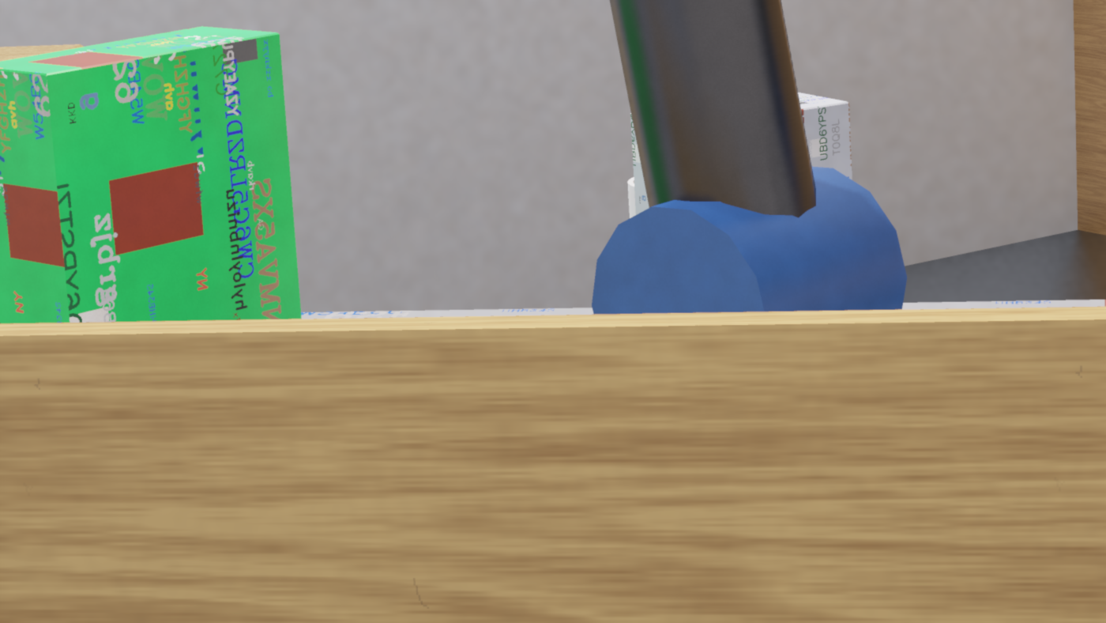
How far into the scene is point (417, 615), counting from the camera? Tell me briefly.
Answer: About 114 cm from the camera.
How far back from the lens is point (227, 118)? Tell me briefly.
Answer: Roughly 155 cm.
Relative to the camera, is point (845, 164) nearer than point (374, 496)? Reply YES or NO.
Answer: NO.
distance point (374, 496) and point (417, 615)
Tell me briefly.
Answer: Roughly 5 cm.
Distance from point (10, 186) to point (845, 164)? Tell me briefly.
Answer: That's roughly 46 cm.
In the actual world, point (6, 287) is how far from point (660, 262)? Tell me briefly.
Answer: ~34 cm
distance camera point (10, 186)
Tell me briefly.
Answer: Roughly 151 cm.
